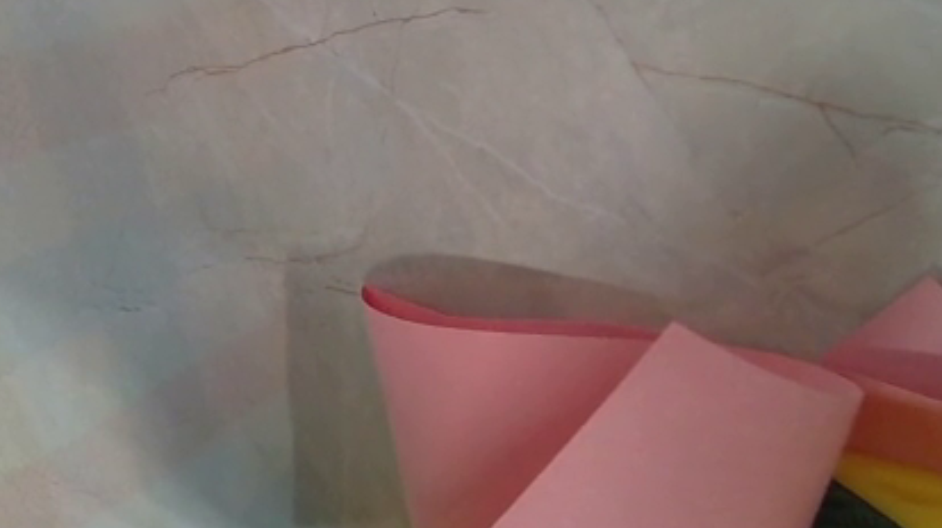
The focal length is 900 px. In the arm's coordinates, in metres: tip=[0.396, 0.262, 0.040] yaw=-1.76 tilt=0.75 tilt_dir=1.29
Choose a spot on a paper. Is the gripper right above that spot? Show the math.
Paper: pixel (615, 483)
Where the gripper would land: (504, 379)
Offset right in the picture ≈ 0.020 m
Offset up in the picture ≈ 0.003 m
Picture right, in the arm's axes = (cos(yaw), sin(yaw)) = (cos(-1.76), sin(-1.76)) = (-0.188, -0.982)
Picture up, in the arm's axes = (-sin(yaw), cos(yaw)) = (0.982, -0.188)
Move = offset right × picture right + offset up × picture up = 0.020 × (-0.188, -0.982) + 0.003 × (0.982, -0.188) = (-0.001, -0.020) m
New position = tip + move = (0.396, 0.262) + (-0.001, -0.020) = (0.395, 0.242) m
Length of the move = √((-0.001)² + (-0.020)²) = 0.02002 m
Lined up (within 0.02 m)? 0.02002 ≥ 0.02, so no
